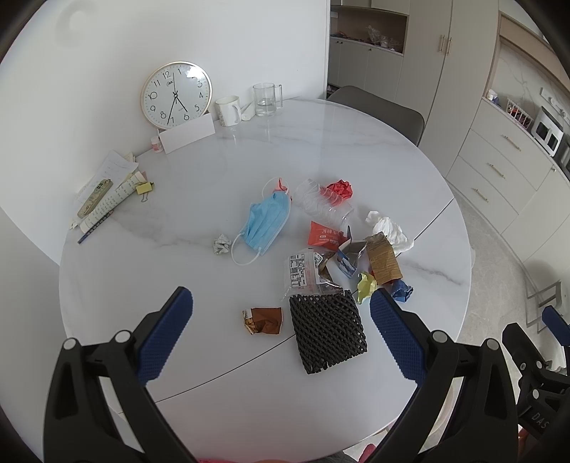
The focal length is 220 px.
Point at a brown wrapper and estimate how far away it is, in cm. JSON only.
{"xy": [265, 320], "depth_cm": 33.3}
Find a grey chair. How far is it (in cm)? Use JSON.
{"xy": [378, 107], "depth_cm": 75.6}
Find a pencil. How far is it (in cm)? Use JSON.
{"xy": [95, 226], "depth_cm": 47.8}
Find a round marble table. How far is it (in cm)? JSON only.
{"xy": [356, 142], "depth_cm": 64.4}
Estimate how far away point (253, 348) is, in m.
0.32
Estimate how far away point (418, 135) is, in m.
0.66
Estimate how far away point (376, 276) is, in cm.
35.6
